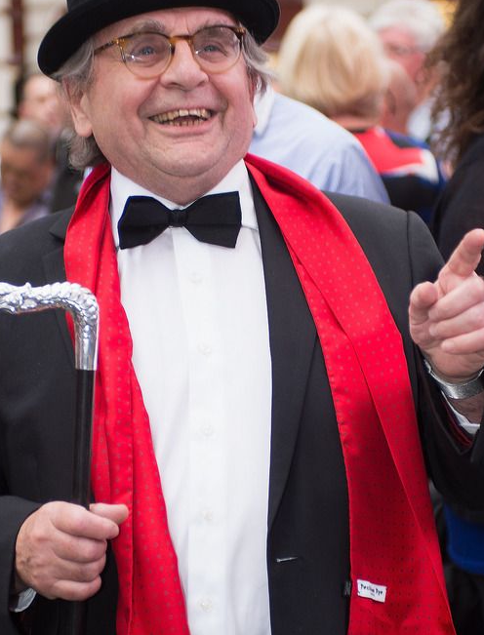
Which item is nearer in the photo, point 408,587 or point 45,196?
point 408,587

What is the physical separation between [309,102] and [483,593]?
180cm

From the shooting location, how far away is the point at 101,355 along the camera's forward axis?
209 centimetres

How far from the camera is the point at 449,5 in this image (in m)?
3.20

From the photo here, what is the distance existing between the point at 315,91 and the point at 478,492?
2302 mm

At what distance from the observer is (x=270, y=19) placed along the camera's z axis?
2.29 meters

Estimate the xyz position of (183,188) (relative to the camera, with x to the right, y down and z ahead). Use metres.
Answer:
(-0.09, -0.21, 2.19)

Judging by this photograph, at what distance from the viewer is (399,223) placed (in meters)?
2.28

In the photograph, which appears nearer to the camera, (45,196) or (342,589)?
(342,589)

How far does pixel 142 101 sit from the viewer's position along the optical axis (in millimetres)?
2176

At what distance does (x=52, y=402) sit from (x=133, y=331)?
18cm

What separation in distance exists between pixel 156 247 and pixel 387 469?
0.53 meters

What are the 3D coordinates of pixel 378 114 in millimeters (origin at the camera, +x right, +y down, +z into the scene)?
(419, -624, 4210)

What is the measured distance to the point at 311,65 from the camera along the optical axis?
413 cm

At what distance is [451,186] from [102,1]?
1.02 meters

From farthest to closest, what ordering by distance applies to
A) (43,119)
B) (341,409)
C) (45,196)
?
1. (43,119)
2. (45,196)
3. (341,409)

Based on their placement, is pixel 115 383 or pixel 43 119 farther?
pixel 43 119

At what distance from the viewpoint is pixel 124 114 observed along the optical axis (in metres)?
2.19

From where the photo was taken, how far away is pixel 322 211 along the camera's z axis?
7.29 feet

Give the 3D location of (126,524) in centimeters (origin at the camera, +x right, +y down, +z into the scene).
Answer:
(-17, 31, 199)

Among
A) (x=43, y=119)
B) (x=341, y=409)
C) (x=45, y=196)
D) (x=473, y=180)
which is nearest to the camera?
(x=341, y=409)

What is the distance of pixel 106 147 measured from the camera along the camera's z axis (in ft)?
7.36

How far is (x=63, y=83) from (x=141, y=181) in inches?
9.6
